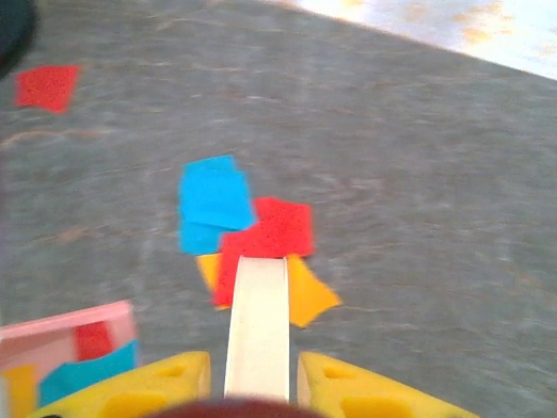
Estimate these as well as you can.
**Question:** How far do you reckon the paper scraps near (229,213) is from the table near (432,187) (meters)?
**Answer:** 0.182 meters

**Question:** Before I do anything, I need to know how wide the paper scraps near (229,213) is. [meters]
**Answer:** 0.059 meters

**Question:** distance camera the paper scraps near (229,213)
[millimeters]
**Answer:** 340 millimeters

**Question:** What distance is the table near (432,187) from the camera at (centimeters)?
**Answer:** 37.0 centimeters

